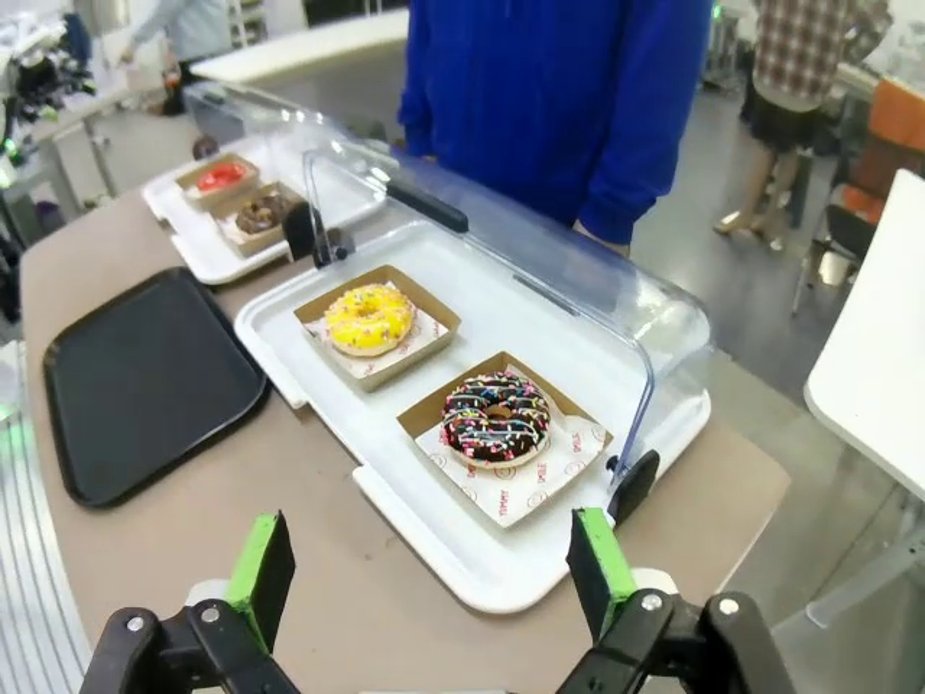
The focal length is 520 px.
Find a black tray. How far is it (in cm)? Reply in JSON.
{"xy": [152, 376], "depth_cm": 53.8}
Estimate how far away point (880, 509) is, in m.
1.185
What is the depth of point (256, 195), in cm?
78.5
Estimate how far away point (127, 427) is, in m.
0.488
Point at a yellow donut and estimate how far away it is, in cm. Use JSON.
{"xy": [370, 318], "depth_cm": 52.9}
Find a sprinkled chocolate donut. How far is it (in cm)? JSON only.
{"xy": [496, 415], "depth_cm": 44.5}
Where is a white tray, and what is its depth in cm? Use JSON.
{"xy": [499, 570], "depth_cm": 38.0}
